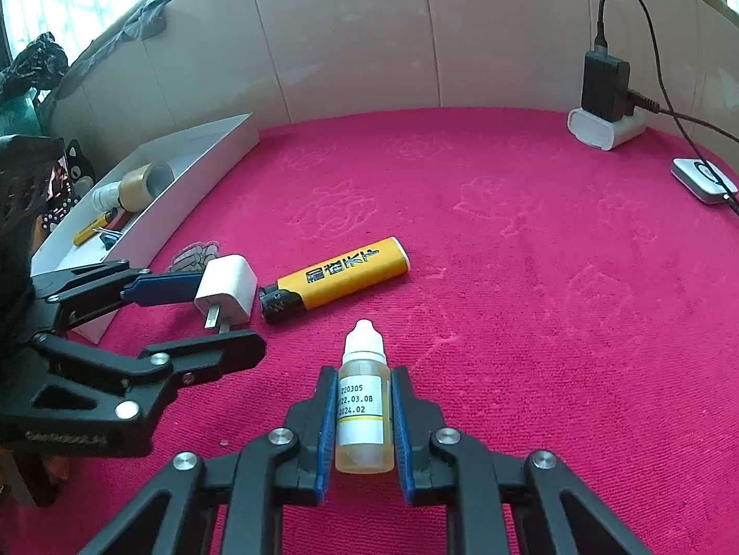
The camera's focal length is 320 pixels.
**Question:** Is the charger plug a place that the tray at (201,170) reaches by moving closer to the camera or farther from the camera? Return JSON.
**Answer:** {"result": "closer"}

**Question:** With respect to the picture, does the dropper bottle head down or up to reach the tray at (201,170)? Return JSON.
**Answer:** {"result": "up"}

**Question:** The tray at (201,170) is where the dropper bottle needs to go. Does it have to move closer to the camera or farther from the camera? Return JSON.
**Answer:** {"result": "farther"}

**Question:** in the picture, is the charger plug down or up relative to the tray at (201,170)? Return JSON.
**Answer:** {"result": "down"}

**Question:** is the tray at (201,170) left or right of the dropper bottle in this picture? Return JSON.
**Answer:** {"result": "left"}

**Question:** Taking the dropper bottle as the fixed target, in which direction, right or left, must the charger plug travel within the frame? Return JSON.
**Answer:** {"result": "right"}

